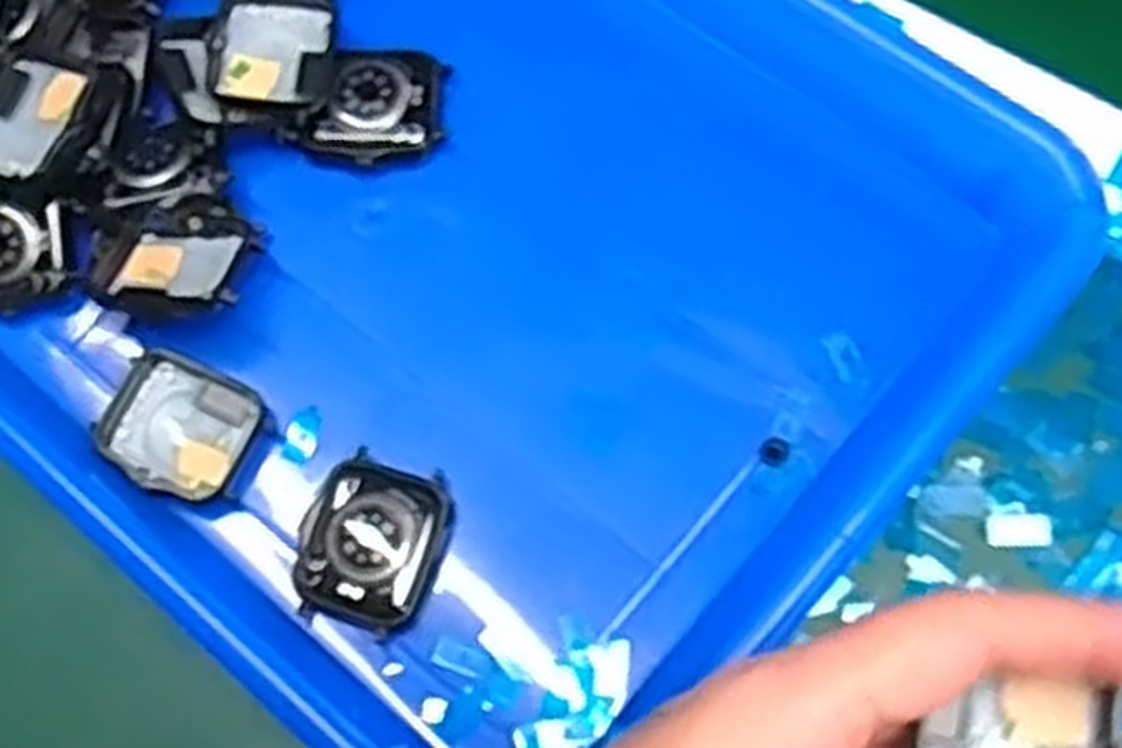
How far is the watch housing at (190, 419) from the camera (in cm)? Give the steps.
Opposite edges: (116, 391), (240, 468)
Real size ≈ 4.2 cm
Apparent size = √((240 − 116)² + (468 − 391)²) = 146 px
Focal length ≈ 1330 px
Depth = focal length × real size ÷ apparent size = 1330 × 4.2 ÷ 146 = 38.3 cm
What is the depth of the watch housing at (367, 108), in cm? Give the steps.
Opposite edges: (305, 118), (443, 117)
Real size ≈ 4.2 cm
Apparent size = √((443 − 305)² + (118 − 117)²) = 138 px
Depth = focal length × real size ÷ apparent size = 1330 × 4.2 ÷ 138 = 40.5 cm
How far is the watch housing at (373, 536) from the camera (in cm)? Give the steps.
Opposite edges: (397, 470), (347, 624)
Real size ≈ 4.5 cm
Apparent size = √((397 − 347)² + (624 − 470)²) = 162 px
Depth = focal length × real size ÷ apparent size = 1330 × 4.5 ÷ 162 = 36.9 cm
